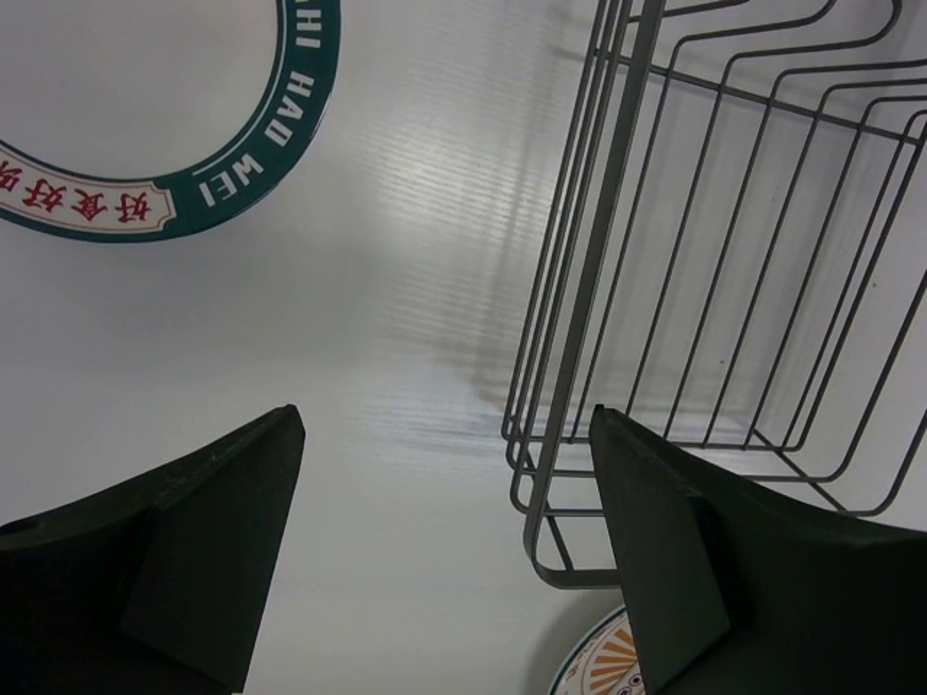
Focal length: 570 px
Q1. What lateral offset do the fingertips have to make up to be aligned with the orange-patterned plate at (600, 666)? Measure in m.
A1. right: 0.103

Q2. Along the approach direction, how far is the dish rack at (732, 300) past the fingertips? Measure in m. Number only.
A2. 0.152

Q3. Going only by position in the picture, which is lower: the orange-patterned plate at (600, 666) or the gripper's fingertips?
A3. the orange-patterned plate at (600, 666)

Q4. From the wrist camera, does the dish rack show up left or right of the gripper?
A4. right

